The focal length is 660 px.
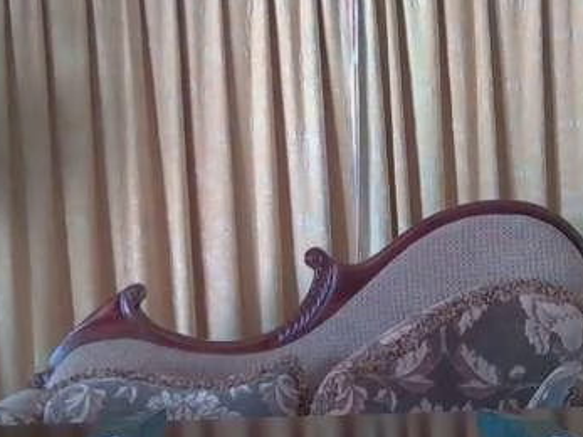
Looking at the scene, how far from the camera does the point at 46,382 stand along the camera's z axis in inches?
77.63

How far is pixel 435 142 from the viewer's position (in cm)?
247.6

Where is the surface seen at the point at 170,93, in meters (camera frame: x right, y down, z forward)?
(-0.456, -0.470, 2.531)

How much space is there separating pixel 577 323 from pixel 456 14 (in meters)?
1.34

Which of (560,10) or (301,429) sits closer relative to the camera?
(301,429)

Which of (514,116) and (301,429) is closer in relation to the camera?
(301,429)

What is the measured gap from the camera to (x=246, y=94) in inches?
98.73

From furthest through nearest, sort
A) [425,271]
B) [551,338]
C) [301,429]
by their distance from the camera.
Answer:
[425,271], [551,338], [301,429]

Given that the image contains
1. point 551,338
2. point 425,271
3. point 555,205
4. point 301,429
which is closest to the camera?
point 301,429

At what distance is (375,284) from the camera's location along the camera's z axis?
1.91 metres

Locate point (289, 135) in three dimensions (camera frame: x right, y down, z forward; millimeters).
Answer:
(-5, -307, 2484)

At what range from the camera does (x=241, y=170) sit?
2.50m

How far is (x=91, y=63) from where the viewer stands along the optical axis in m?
2.57

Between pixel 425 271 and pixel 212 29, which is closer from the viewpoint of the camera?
pixel 425 271

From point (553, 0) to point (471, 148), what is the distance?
1.993 feet

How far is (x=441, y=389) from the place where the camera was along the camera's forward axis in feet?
5.22

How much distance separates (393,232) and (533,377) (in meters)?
0.97

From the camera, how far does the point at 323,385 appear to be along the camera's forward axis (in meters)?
1.64

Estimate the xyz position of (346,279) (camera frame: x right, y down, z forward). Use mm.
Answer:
(166, 184, 1955)

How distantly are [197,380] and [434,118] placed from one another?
1333 millimetres

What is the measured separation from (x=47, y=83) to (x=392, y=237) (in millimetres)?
1448

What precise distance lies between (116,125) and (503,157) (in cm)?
146.1

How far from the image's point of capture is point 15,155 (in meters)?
2.58
